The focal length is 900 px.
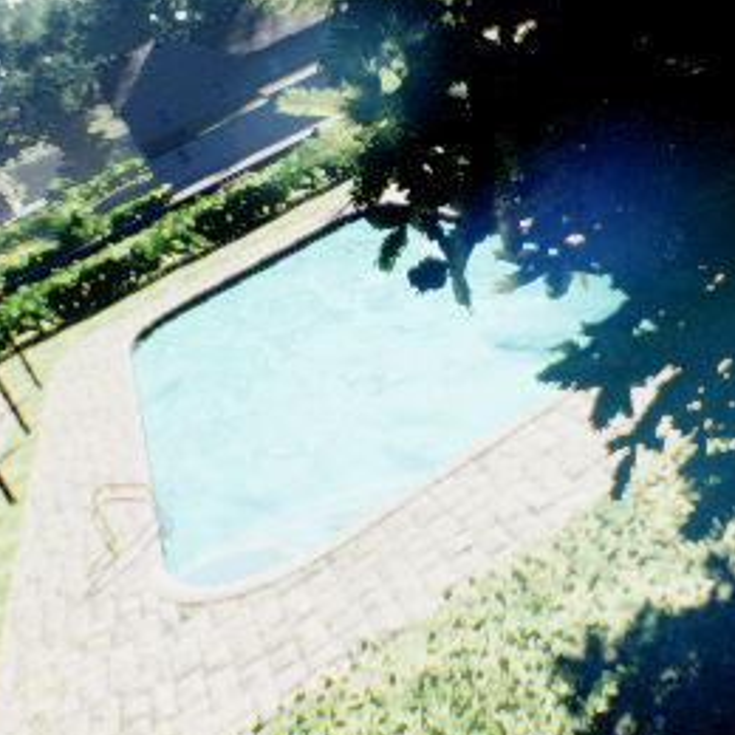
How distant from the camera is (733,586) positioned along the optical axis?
908 centimetres

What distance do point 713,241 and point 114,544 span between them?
12542mm

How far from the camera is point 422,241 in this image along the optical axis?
1190 inches

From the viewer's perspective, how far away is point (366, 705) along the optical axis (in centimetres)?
1028

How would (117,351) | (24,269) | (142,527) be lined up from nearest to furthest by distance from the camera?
(142,527)
(117,351)
(24,269)

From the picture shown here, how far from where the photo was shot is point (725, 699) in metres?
8.14

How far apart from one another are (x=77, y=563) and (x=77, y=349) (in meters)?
17.1

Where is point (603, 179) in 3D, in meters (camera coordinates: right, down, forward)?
(1.48, -1.18, 5.46)

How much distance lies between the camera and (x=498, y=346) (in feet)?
73.5

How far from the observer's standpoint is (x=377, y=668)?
10.7m

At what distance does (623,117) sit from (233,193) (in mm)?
34510

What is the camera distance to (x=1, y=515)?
20837 millimetres

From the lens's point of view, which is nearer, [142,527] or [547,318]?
[142,527]

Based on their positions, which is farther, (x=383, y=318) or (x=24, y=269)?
(x=24, y=269)

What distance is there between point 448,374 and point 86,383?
11.4 meters

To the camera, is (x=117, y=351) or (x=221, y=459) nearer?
(x=221, y=459)

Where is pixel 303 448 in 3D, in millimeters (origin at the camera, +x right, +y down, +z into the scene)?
(-1468, 1734, 22839)

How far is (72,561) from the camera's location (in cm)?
1700

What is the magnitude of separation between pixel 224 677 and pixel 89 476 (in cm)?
958

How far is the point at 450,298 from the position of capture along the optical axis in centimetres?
2798

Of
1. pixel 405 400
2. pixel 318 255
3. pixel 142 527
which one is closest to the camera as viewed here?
pixel 142 527

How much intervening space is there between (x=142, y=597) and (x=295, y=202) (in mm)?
27245

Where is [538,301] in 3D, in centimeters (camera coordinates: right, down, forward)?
(442, -178, 2318)
